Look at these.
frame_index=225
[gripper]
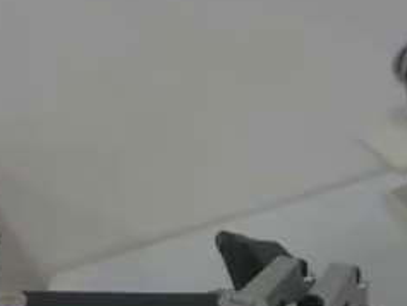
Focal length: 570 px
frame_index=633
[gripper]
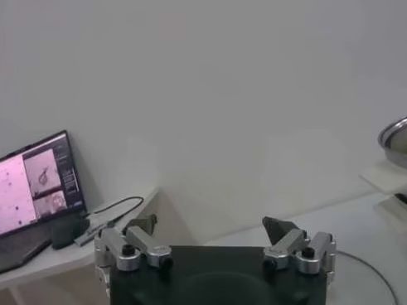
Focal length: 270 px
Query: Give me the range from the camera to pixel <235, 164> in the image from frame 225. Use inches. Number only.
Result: 30.5
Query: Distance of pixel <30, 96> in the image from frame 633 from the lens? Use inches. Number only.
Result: 33.2
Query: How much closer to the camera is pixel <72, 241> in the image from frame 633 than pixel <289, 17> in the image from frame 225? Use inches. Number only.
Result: 6.6
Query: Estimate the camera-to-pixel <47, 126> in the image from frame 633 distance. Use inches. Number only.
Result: 33.4
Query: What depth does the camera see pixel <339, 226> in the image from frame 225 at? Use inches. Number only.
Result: 27.7
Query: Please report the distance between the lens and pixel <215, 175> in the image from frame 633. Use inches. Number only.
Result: 30.2
